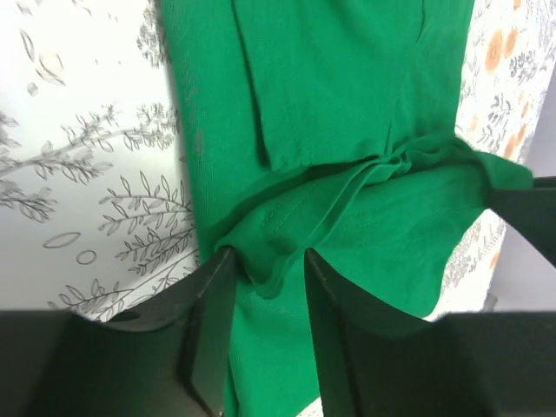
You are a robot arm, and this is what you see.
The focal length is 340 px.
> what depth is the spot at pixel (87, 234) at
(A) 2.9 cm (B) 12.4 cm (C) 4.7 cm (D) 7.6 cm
B
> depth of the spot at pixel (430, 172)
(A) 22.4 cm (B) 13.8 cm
A
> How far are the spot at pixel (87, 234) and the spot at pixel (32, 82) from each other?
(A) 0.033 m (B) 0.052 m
B
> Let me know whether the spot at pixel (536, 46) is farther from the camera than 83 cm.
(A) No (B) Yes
A
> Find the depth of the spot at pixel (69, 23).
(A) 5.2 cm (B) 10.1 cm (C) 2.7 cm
B
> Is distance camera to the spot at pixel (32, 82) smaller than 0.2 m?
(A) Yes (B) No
A
